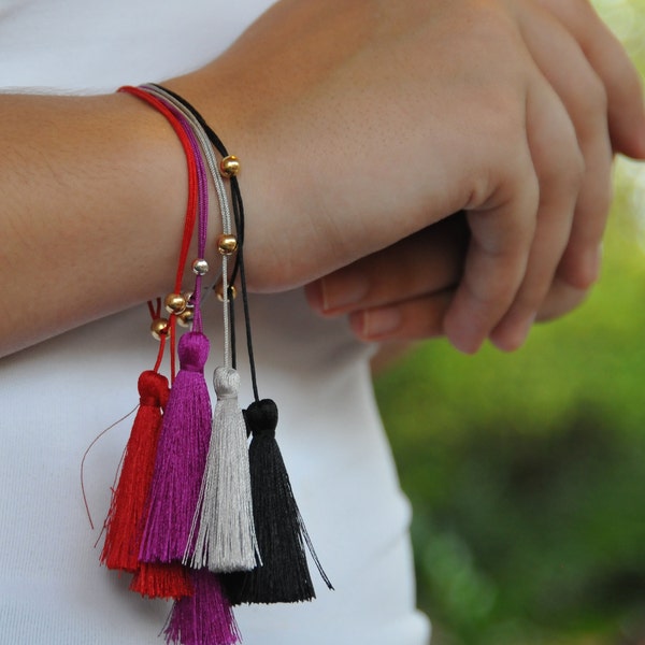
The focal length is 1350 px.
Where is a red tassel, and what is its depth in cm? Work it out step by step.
Pixel: (135, 477)
Endpoints: (116, 568), (155, 372)
Apparent span = √((155 - 116)² + (568 - 372)²) = 200 px
True span ≈ 5.1 cm
Depth = focal length · true span / apparent span = 1350 · 5.1 / 200 = 34.4 cm
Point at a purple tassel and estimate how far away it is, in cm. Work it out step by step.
Pixel: (178, 458)
Endpoints: (163, 561), (200, 333)
Apparent span = √((200 - 163)² + (561 - 333)²) = 231 px
True span ≈ 5.8 cm
Depth = focal length · true span / apparent span = 1350 · 5.8 / 231 = 33.9 cm
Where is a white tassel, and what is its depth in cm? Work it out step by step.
Pixel: (227, 489)
Endpoints: (225, 571), (229, 369)
Apparent span = √((229 - 225)² + (571 - 369)²) = 202 px
True span ≈ 5.0 cm
Depth = focal length · true span / apparent span = 1350 · 5.0 / 202 = 33.4 cm
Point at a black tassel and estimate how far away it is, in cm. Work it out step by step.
Pixel: (272, 521)
Endpoints: (263, 399), (278, 601)
Apparent span = √((278 - 263)² + (601 - 399)²) = 203 px
True span ≈ 5.2 cm
Depth = focal length · true span / apparent span = 1350 · 5.2 / 203 = 34.6 cm
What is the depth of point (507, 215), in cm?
40.8
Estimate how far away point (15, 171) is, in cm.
33.5
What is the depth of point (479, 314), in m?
0.452
